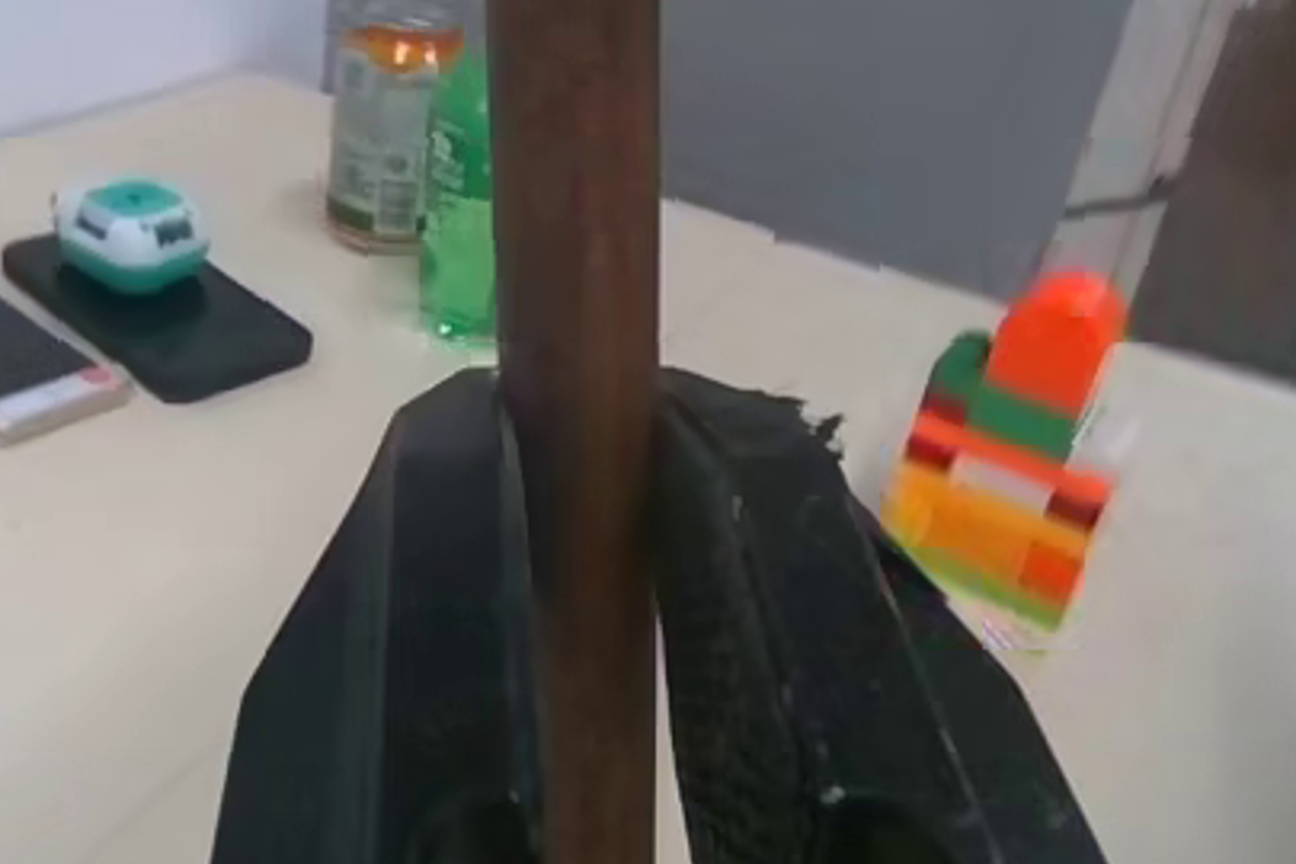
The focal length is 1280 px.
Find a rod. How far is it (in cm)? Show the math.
Location: (568, 4)
Endpoints: (500, 291), (657, 291)
Size in pixels = 657 - 500 = 157 px
Real size ~ 1.1 cm
Distance = focal length * real size / size in pixels = 1280 * 1.1 / 157 = 9.0 cm
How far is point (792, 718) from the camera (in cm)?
6.3
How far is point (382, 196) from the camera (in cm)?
60.9
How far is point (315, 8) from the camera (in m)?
0.913
